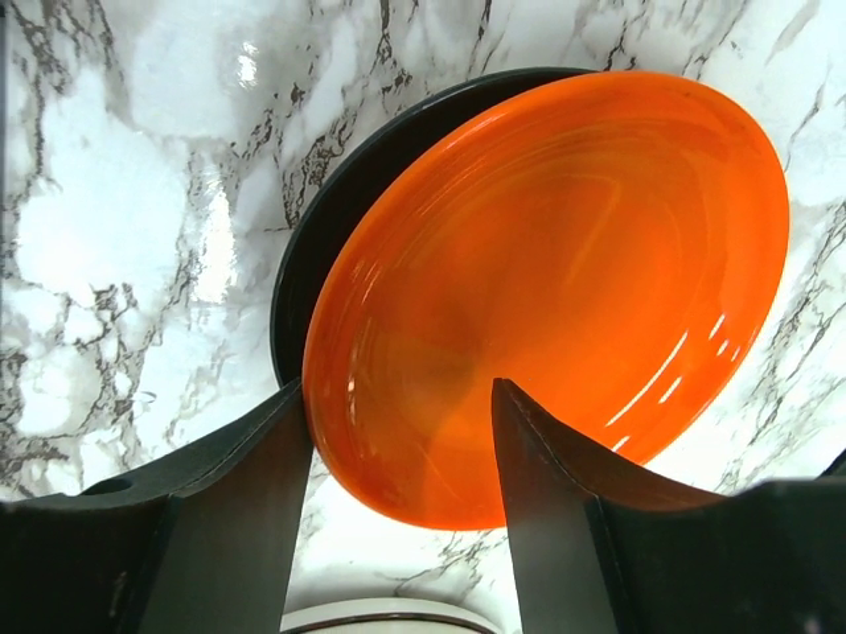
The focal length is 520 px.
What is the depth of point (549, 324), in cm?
17.1
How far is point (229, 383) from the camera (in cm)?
18.1
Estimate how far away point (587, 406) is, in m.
0.188
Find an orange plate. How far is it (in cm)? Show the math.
Position in the image: (583, 247)
Edge pixels: (306, 401), (784, 189)
Size in the image = √((784 - 306)² + (401 - 189)²) = 523 px
True size ≈ 14.7 cm
Distance from the camera = focal length × true size / size in the image = 520 × 14.7 / 523 = 14.6 cm
